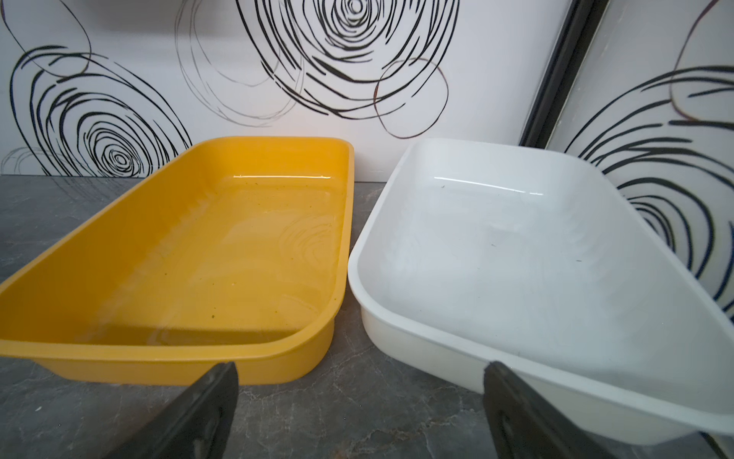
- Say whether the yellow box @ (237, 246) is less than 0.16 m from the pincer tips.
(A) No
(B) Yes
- (A) No
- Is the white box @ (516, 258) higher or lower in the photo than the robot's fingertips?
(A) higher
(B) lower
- (A) higher
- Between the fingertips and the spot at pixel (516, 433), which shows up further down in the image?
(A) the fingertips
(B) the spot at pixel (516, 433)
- (B) the spot at pixel (516, 433)
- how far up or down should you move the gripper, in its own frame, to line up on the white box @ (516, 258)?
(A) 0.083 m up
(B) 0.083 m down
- (B) 0.083 m down
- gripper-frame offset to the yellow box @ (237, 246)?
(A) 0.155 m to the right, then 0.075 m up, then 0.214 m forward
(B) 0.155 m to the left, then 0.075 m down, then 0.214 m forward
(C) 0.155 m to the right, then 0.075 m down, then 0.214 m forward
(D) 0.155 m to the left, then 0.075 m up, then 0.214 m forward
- (B) 0.155 m to the left, then 0.075 m down, then 0.214 m forward
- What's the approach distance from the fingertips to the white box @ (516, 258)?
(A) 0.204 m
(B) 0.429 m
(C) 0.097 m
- (A) 0.204 m
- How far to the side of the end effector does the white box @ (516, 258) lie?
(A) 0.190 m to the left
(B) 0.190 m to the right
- (B) 0.190 m to the right
